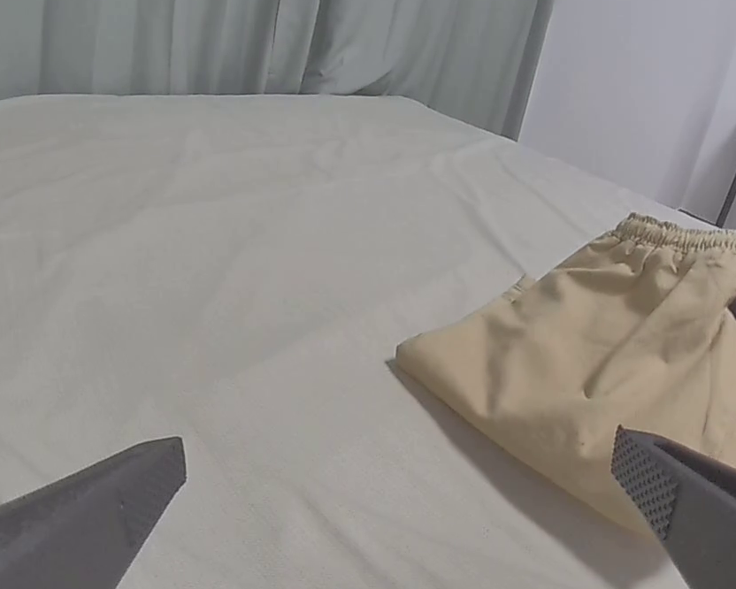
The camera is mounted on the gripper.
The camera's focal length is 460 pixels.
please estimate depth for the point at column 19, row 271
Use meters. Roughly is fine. 0.37 meters
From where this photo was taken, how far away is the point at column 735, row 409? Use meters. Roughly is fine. 0.25 meters
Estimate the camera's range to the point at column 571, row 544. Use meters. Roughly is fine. 0.27 meters
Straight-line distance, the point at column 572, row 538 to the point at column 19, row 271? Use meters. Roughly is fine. 0.49 meters
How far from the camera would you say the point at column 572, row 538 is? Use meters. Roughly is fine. 0.27 meters
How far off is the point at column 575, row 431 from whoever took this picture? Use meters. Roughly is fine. 0.27 meters
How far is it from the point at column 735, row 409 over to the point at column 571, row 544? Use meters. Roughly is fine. 0.14 meters
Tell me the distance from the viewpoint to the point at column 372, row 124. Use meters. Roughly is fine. 1.12 meters
